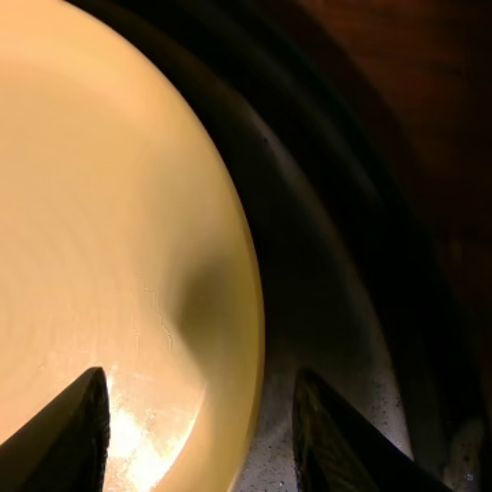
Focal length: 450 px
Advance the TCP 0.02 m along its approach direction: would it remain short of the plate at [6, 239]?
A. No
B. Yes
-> B.
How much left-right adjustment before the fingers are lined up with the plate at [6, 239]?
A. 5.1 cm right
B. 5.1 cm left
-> B.
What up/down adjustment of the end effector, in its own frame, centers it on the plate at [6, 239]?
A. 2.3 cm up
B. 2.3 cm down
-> A.
